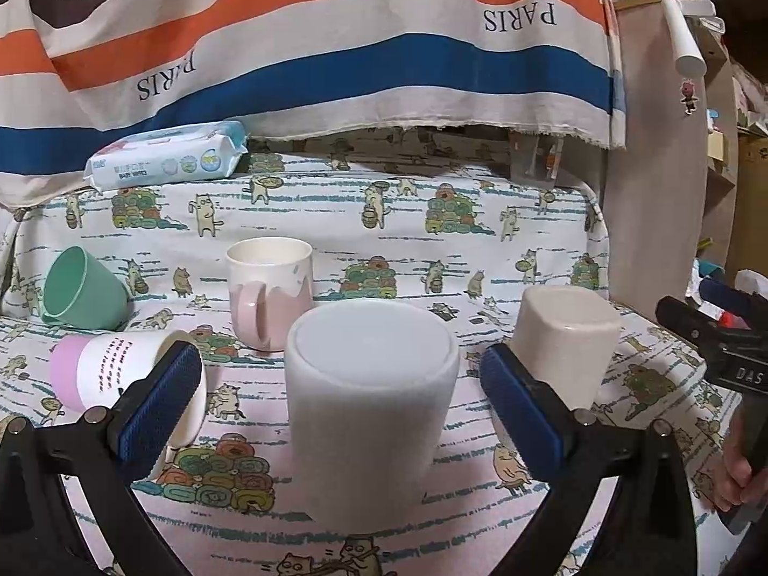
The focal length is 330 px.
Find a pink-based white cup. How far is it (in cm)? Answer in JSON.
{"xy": [125, 373], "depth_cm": 15.4}
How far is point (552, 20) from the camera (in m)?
0.28
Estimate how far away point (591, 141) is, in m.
0.34
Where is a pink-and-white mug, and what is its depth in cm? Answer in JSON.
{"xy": [270, 293], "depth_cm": 27.6}
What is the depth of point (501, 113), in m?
0.40
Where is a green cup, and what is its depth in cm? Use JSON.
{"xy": [82, 290], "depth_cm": 27.4}
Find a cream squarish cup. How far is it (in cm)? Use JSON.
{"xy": [563, 346], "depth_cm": 14.9}
